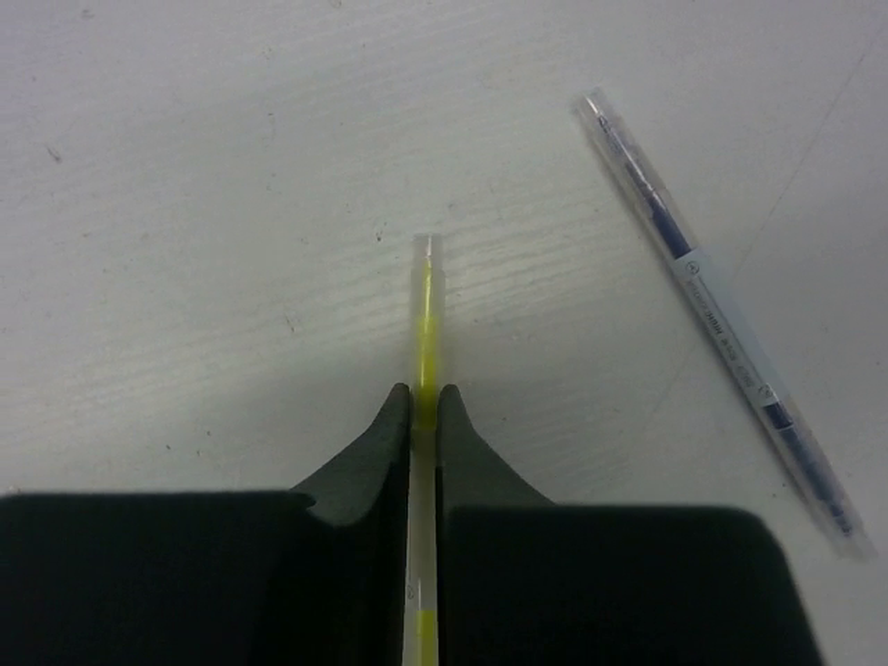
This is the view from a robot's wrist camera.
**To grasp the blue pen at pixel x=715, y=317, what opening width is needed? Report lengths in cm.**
1.2 cm

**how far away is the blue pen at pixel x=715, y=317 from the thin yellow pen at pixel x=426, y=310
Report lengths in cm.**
8.1 cm

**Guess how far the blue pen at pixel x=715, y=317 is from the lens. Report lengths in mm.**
151 mm

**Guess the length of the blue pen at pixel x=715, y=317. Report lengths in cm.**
15.2 cm

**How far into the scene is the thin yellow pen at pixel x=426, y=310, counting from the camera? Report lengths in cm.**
14.8 cm

